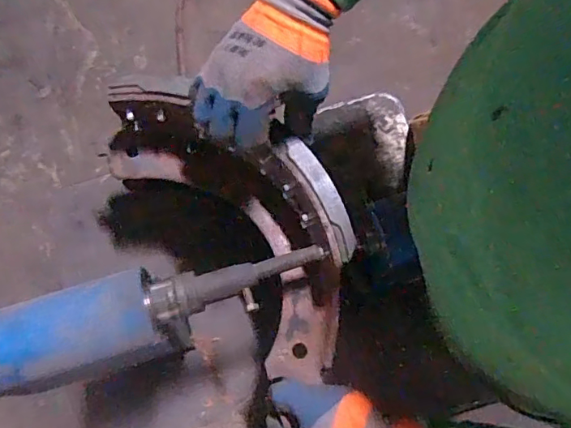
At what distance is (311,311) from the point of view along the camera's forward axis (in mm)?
500

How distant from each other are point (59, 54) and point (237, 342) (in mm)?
1274

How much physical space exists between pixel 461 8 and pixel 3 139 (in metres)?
1.36

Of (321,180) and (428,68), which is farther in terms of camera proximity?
(428,68)

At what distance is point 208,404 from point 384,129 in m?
0.41

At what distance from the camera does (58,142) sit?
140.3 centimetres

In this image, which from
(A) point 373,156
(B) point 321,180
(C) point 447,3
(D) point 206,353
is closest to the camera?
(B) point 321,180

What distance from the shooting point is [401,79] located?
1.53 meters

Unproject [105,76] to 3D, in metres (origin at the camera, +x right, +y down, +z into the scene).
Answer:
(-0.517, -0.396, 1.417)

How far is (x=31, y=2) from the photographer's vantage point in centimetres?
148.2

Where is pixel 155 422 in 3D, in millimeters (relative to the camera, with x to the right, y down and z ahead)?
(-154, 247, 586)

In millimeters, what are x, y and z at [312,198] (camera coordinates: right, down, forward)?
(24, -14, 460)

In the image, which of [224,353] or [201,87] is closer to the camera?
[201,87]

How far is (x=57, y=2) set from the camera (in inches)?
58.26

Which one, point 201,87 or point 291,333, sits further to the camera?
point 291,333

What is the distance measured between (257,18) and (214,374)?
40.8 centimetres

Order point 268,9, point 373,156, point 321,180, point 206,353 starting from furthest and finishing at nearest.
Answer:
point 373,156 > point 206,353 > point 321,180 > point 268,9

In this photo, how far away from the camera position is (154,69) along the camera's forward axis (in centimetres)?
145.5

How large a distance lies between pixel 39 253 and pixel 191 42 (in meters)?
0.75

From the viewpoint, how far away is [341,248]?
17.55 inches

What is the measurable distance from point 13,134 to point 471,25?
1354 millimetres

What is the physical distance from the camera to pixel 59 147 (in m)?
1.40

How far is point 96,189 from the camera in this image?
0.64 meters
